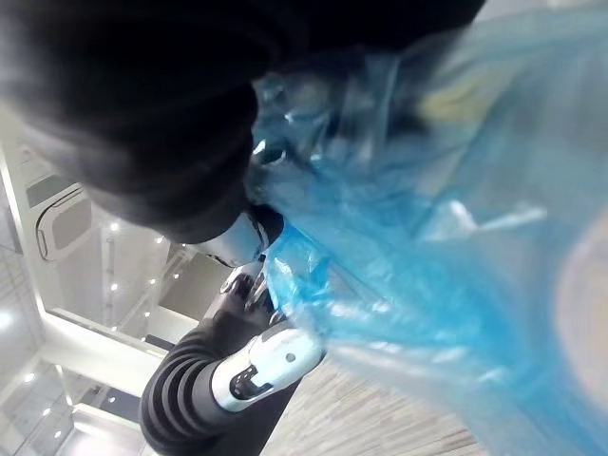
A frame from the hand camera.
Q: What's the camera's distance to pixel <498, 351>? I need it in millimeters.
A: 100
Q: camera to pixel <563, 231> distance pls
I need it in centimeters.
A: 9.0
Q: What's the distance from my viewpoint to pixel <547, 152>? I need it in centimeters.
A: 9.0
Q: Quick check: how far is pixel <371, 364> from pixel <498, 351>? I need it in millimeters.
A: 43
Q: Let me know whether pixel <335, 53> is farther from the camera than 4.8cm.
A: Yes.
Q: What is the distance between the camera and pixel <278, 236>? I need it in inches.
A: 4.1
